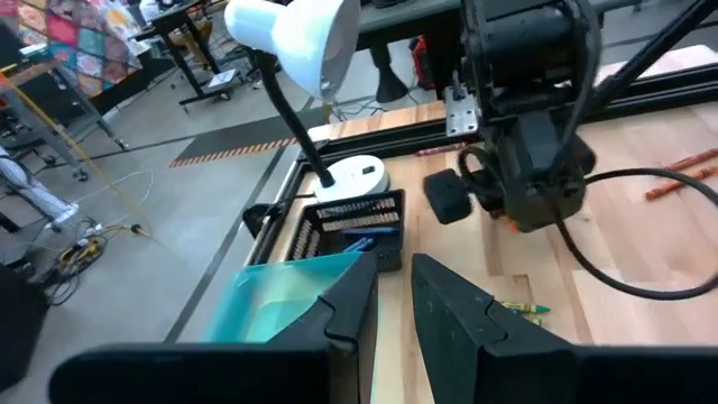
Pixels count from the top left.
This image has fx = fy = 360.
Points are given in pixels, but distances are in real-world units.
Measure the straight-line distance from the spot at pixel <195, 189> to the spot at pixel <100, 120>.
2.00 m
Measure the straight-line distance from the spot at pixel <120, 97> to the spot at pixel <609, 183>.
6.08 m
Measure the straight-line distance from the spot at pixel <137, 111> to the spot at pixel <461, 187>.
5.53 m
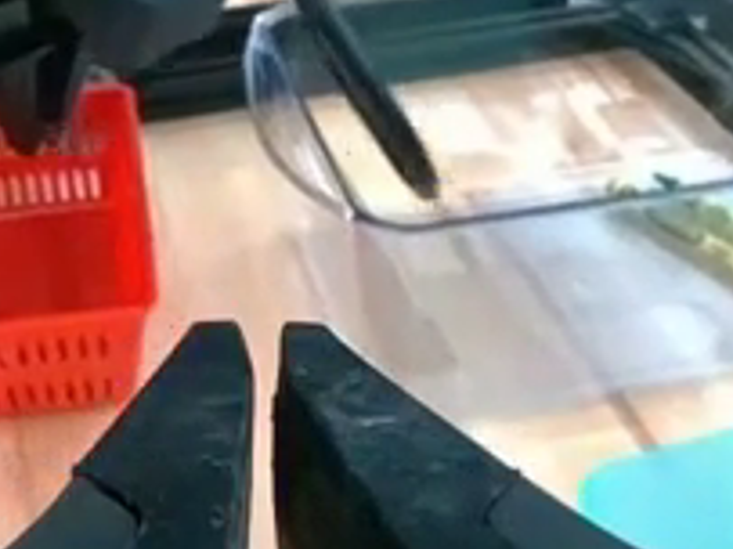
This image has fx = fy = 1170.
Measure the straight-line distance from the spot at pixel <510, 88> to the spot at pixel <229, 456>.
0.55 m
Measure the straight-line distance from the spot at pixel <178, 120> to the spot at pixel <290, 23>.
0.12 m
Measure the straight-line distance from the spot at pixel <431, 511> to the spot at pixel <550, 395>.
0.38 m
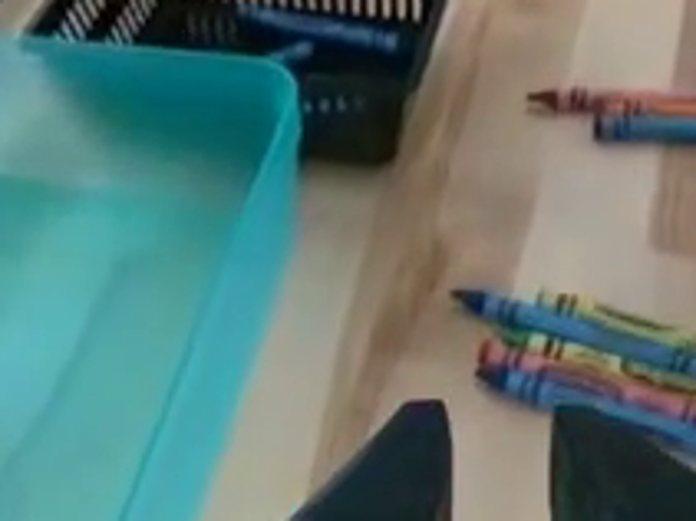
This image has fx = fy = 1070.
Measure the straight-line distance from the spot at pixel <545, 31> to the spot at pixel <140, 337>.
0.23 m
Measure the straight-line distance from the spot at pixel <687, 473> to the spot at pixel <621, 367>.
0.27 m
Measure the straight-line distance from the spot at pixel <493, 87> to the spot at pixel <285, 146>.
0.13 m
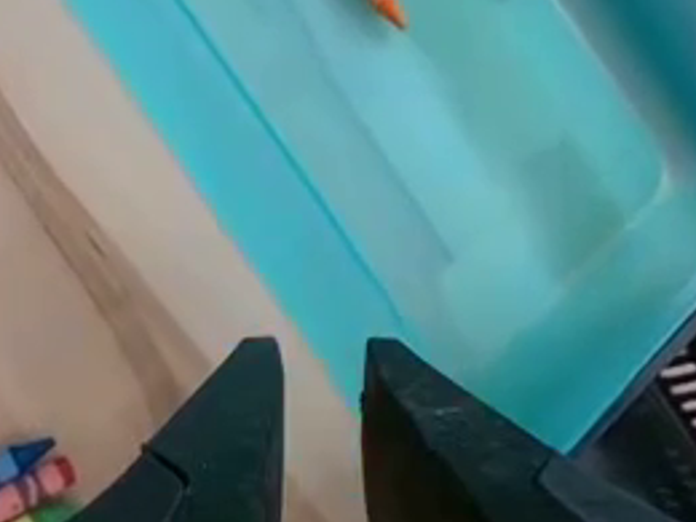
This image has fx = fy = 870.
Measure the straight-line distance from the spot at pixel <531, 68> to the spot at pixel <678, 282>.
0.10 m
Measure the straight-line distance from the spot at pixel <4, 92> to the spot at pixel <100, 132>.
0.03 m
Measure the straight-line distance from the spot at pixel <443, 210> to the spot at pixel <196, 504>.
0.24 m
